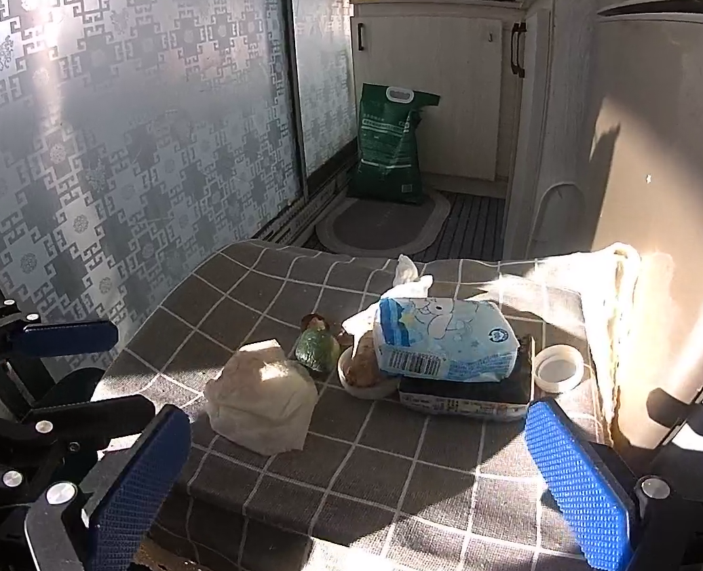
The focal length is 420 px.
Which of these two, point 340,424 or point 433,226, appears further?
point 433,226

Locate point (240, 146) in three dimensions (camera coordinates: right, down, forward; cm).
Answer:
(-25.7, -32.1, 90.1)

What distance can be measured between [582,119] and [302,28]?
94.7cm

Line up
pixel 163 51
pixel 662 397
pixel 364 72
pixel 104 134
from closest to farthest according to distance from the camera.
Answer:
pixel 662 397 → pixel 104 134 → pixel 163 51 → pixel 364 72

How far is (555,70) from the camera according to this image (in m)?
0.450

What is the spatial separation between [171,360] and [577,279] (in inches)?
11.70

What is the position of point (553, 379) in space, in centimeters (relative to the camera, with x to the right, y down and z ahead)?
(11.9, 5.6, 22.1)

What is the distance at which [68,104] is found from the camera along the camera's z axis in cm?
46.0

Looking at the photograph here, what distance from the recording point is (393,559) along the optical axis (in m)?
0.144

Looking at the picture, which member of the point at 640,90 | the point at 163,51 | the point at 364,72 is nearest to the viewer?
the point at 640,90

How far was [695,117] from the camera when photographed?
0.460ft

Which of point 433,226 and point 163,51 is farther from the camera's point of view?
point 433,226

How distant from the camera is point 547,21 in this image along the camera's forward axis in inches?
16.49

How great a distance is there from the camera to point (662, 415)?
16.8 centimetres

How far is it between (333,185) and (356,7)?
26.20 inches

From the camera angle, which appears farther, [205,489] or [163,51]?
[163,51]

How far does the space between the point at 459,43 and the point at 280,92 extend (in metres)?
0.649

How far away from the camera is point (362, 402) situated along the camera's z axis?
0.238 meters

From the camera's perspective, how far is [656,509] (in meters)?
0.056

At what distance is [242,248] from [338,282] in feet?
0.317

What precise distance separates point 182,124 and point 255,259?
0.523 metres

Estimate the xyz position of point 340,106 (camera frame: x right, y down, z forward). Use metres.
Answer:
(-0.044, -0.679, 1.476)

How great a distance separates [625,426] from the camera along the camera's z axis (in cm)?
19.8
